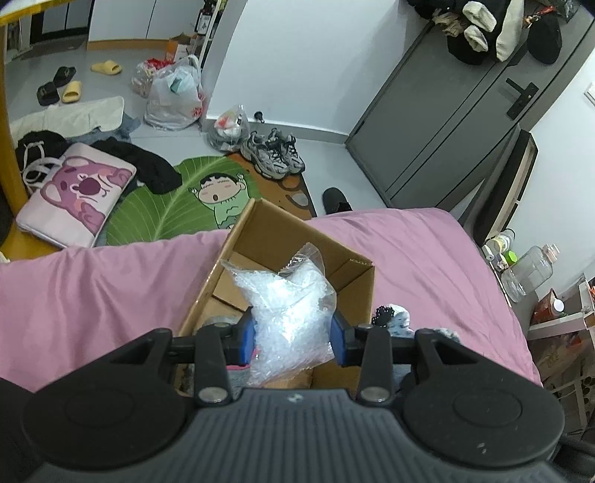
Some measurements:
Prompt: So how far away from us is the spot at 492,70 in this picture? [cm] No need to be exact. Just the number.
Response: 78

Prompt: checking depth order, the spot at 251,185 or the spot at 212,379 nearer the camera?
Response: spot at 212,379

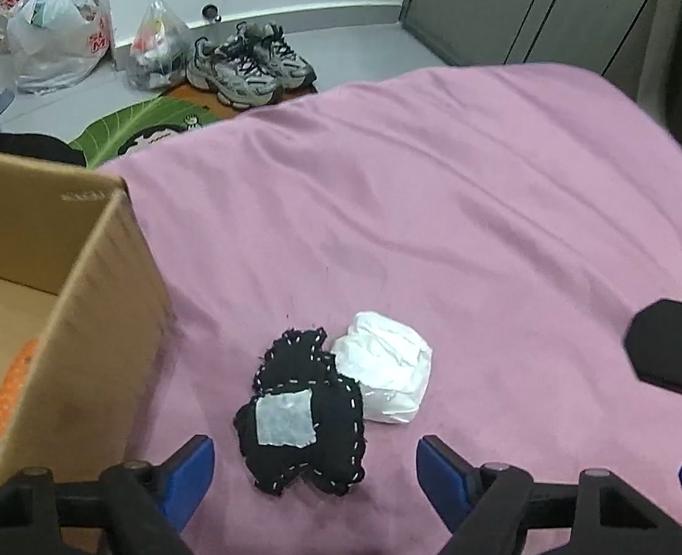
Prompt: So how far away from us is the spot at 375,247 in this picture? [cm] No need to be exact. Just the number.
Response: 24

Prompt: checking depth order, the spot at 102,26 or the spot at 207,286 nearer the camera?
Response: spot at 207,286

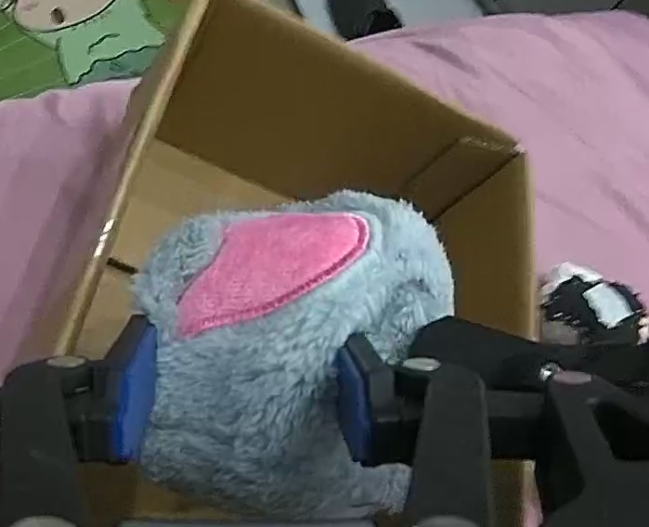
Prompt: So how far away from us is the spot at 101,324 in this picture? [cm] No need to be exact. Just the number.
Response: 25

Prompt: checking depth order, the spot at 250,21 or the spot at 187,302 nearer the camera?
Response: spot at 187,302

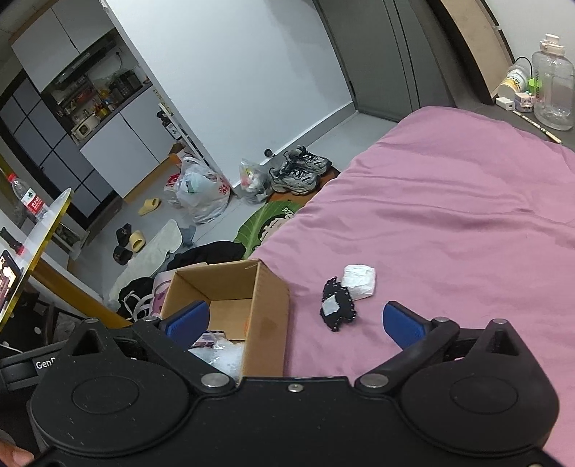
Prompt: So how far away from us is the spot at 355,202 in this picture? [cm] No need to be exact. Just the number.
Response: 43

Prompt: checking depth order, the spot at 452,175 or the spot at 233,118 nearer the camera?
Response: spot at 452,175

